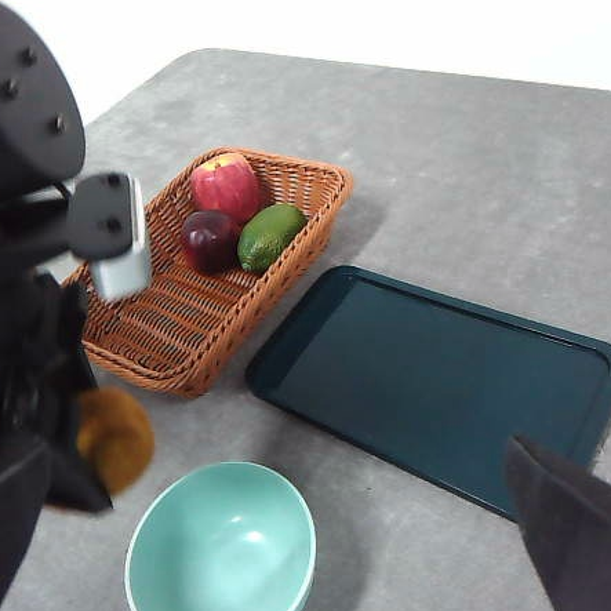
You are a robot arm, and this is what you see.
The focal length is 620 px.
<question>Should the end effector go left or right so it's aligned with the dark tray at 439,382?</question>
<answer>Right.</answer>
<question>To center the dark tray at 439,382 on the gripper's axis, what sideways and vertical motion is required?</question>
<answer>Right 5.0 inches and down 6.2 inches.</answer>
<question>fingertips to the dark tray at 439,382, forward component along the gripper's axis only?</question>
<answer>13.0 inches.</answer>
